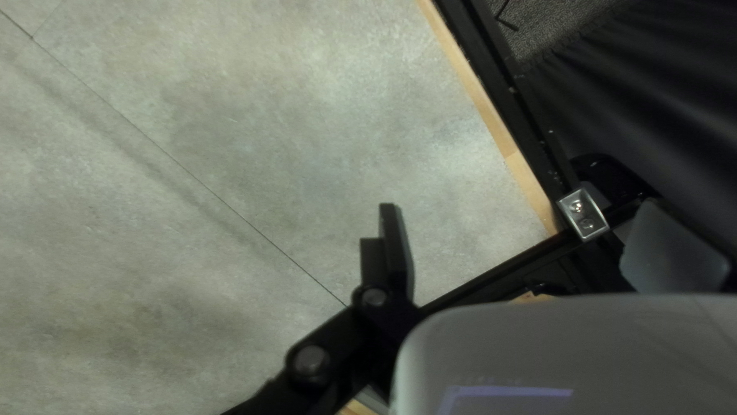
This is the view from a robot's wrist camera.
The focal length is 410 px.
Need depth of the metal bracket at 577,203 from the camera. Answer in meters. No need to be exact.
It's roughly 0.28m from the lens.
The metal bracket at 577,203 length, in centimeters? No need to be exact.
3cm.
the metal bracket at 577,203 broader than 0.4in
Yes
